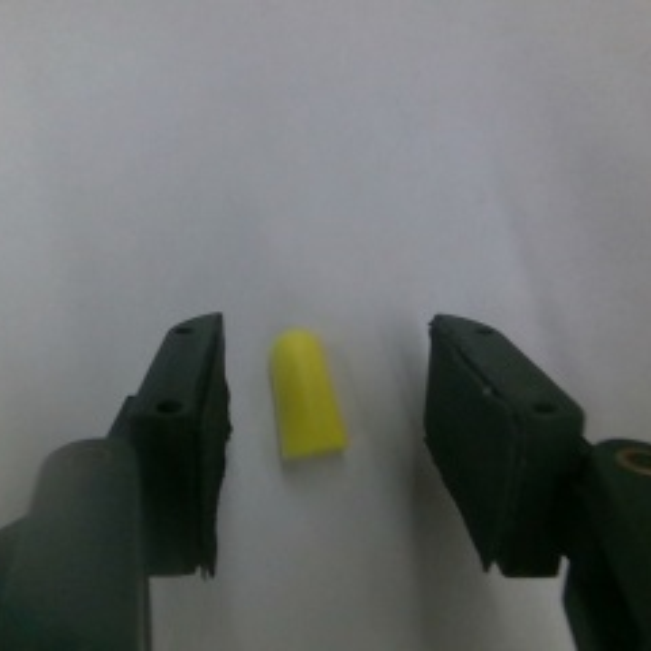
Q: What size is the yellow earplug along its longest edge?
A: 2.5 cm
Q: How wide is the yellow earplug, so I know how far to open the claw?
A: 1.3 cm
